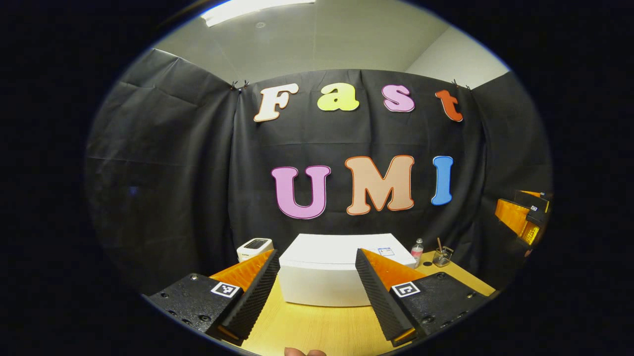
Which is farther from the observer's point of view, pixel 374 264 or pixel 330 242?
pixel 330 242

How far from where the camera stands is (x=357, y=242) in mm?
521

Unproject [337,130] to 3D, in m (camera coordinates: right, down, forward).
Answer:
(0.099, -0.291, 0.749)

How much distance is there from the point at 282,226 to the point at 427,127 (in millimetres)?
998

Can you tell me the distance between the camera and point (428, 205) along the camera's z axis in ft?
2.16

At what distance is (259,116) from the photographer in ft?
2.67

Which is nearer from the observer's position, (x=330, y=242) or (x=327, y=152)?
(x=330, y=242)

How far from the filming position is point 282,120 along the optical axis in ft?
2.62

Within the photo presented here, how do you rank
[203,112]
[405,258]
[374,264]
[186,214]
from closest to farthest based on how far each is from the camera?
[374,264] → [405,258] → [186,214] → [203,112]

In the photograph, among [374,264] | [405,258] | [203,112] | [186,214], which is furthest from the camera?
[203,112]

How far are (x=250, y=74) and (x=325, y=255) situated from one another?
136.8 cm

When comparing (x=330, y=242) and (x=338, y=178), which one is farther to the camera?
(x=338, y=178)

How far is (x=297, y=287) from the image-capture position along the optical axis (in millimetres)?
362

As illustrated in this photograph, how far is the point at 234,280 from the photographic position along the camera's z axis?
3.06 inches

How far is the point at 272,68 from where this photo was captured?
85.2 centimetres

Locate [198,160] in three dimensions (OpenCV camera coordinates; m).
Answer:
(-0.590, -0.123, 0.622)

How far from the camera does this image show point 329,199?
2.416 feet

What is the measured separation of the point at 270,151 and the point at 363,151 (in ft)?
1.55

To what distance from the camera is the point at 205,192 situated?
2.165 feet

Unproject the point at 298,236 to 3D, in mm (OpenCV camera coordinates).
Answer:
(-75, 251, 609)

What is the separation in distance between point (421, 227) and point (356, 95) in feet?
2.89

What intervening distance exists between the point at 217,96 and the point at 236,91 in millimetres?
196

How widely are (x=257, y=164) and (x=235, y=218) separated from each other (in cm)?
37.0
